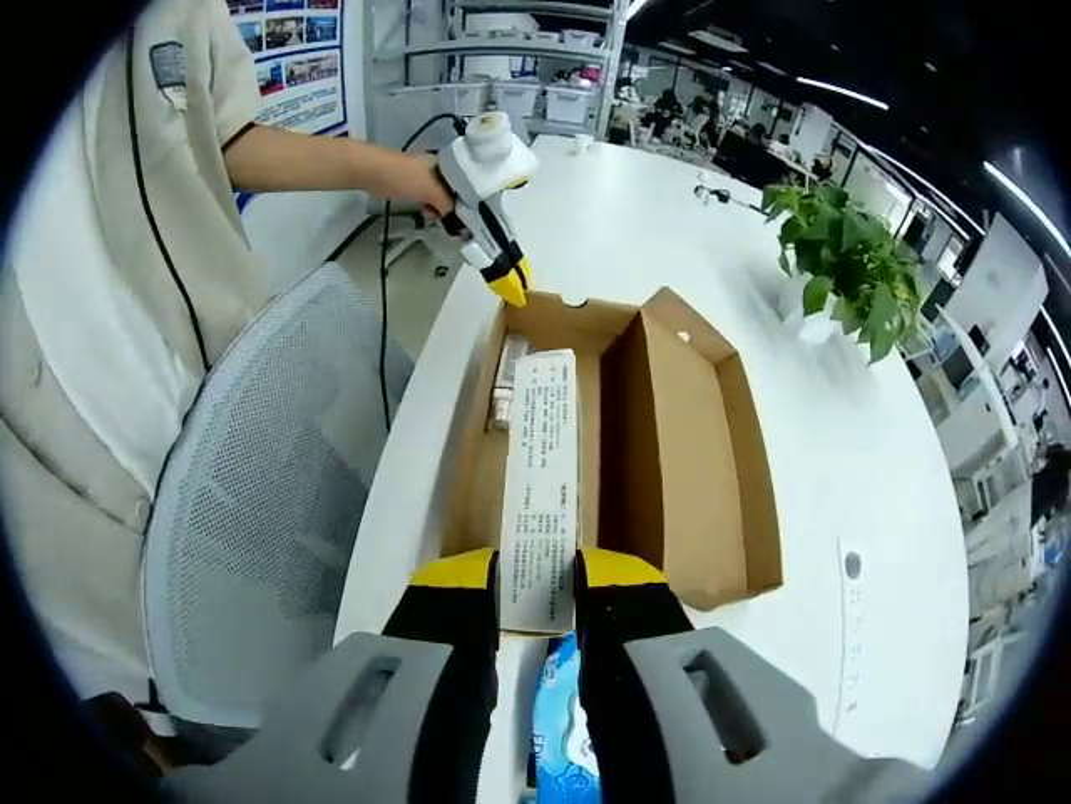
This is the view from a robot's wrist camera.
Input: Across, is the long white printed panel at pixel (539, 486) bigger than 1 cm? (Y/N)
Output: Y
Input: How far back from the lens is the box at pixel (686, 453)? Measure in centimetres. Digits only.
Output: 29.4
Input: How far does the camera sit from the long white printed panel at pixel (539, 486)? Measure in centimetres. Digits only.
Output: 12.5
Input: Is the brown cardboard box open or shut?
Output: It is open, with its lid folded back to the right.
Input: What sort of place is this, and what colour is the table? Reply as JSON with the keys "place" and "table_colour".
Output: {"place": "office", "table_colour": "white"}
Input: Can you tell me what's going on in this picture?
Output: A gripper with yellow-tipped jaws holds a long white printed carton over a brown cardboard box on a table, while a person in a beige top holds another yellow-tipped gripper nearby.
